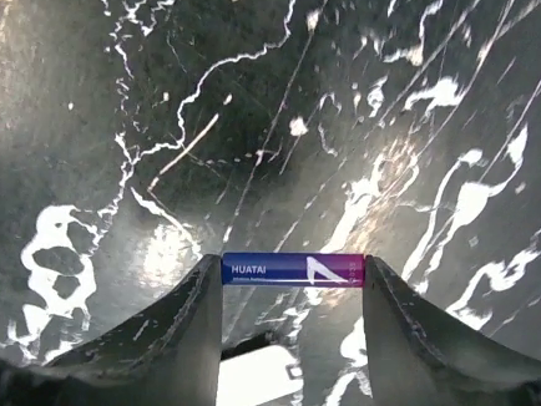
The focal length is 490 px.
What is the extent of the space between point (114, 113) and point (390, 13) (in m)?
0.099

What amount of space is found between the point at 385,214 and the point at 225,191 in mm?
64

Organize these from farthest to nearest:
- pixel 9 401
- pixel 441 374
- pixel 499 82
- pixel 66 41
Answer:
pixel 499 82 → pixel 66 41 → pixel 441 374 → pixel 9 401

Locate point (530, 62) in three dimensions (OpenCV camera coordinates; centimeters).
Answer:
(9.9, -5.3, 17.8)

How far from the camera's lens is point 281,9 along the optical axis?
0.159 m

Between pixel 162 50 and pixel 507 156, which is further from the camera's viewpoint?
pixel 507 156

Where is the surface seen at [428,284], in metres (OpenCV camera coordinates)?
(0.068, 0.035, 0.207)

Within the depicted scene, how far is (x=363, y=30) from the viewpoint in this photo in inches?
6.50

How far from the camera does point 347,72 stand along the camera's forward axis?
16.9 centimetres

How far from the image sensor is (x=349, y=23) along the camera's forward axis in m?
0.164

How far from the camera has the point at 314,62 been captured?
0.547 ft

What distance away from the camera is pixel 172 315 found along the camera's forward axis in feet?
0.320

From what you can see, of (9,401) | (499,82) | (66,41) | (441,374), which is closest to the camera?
(9,401)

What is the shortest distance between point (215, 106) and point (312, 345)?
10.9cm

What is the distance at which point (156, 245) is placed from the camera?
0.596 ft

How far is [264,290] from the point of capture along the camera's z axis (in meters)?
0.196

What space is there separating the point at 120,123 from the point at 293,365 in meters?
0.117

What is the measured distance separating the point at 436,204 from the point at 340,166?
0.148 feet

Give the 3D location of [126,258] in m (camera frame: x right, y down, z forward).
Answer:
(-0.052, 0.020, 0.182)

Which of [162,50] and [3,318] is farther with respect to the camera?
[3,318]

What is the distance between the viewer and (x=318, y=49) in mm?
165

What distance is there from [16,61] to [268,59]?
7.8 cm
